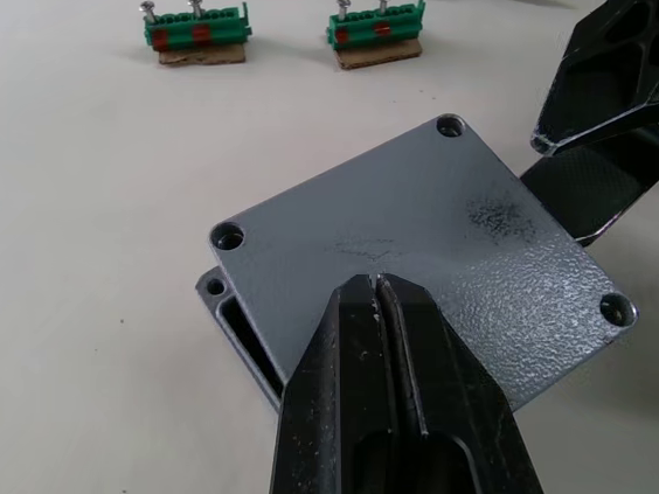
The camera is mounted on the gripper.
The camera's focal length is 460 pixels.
How far into the scene is pixel (445, 296), counting from the camera? [m] Round it.
Answer:
About 0.11 m.
camera to pixel (393, 173) distance pls
[m] Round it.
Answer:
About 0.12 m.
Pixel (125, 75) vs pixel (583, 329): is the first one farther from the camera? (yes/no)
Answer:
Yes.
what is distance between pixel (268, 61) and pixel (583, 329)
[m] Round it.
Answer:
About 0.19 m.
Which has the lower depth value, pixel (129, 368) or pixel (616, 294)?
Answer:
Pixel (616, 294).
